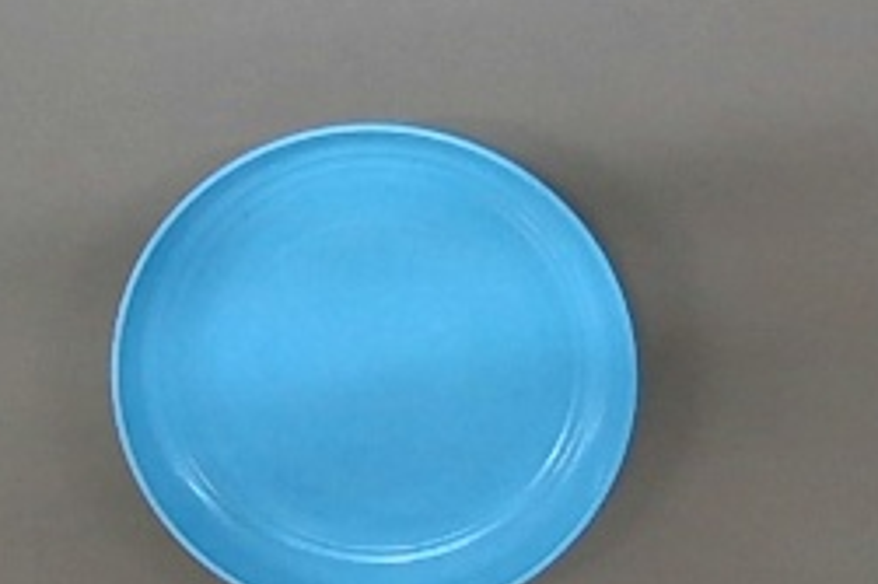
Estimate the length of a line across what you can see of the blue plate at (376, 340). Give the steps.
Real span ≈ 19.7 cm
Opposite edges: (113, 375), (634, 375)
Span in pixels = 634 - 113 = 521 px
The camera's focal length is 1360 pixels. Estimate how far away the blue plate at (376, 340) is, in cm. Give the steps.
Distance = focal length * real span / span in pixels = 1360 * 19.7 / 521 = 51.4 cm
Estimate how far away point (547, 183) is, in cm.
52.2
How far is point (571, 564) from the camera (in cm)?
55.1
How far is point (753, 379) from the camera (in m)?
0.54
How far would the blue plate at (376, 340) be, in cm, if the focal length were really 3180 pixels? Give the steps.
Distance = focal length * real span / span in pixels = 3180 * 19.7 / 521 = 120.2 cm
